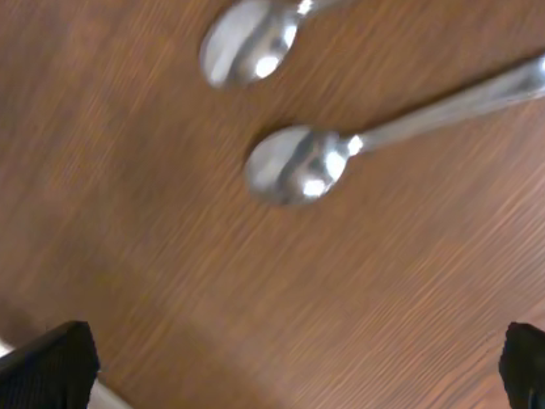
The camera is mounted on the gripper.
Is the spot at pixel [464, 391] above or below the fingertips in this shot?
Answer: below
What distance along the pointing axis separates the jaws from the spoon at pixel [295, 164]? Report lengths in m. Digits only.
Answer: 0.158
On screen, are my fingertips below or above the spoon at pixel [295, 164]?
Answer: below
